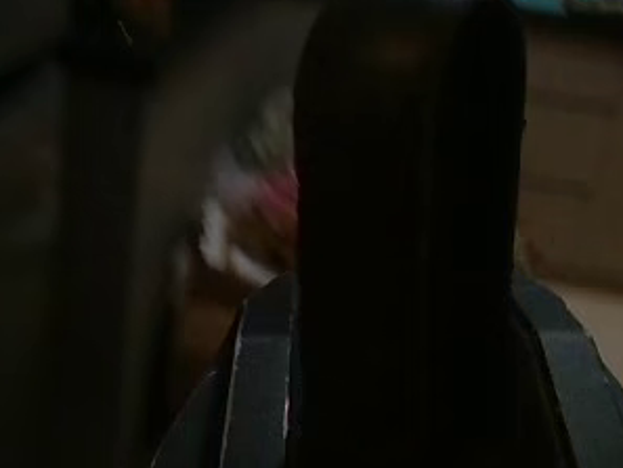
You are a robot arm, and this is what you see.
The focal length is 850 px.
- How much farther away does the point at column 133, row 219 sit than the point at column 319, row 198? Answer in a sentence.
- The additional distance from the camera to the point at column 133, row 219, beyond the point at column 319, row 198, is 37.8 inches.
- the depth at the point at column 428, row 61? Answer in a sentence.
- From the viewpoint of this photo, the point at column 428, row 61 is 2.6 inches away.
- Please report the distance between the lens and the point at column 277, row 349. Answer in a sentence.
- The camera depth at the point at column 277, row 349 is 3.4 inches.
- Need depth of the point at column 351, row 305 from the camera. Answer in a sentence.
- The point at column 351, row 305 appears at a camera distance of 2.8 inches.
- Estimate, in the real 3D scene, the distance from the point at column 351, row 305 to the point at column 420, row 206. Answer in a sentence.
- The point at column 420, row 206 lies at a distance from the point at column 351, row 305 of about 0.4 inches.
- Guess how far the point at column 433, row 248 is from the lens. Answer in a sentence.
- The depth of the point at column 433, row 248 is 2.8 inches.
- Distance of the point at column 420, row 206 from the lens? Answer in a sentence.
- The point at column 420, row 206 has a depth from the camera of 2.7 inches.
